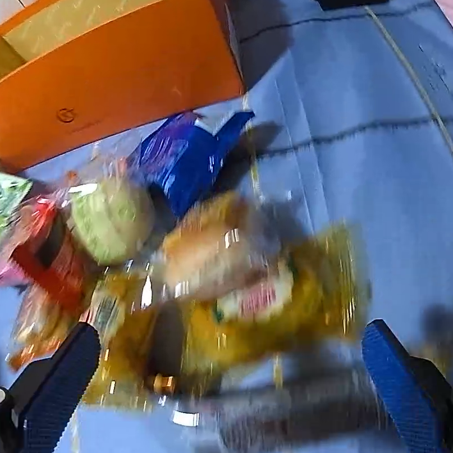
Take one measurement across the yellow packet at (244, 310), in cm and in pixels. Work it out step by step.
Actual size ≈ 10.2 cm
Endpoints: (185, 328), (355, 278)
Size in the image = √((355 − 185)² + (328 − 278)²) = 177 px
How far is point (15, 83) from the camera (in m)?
0.24
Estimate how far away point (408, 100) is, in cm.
24.6
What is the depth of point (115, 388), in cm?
17.1
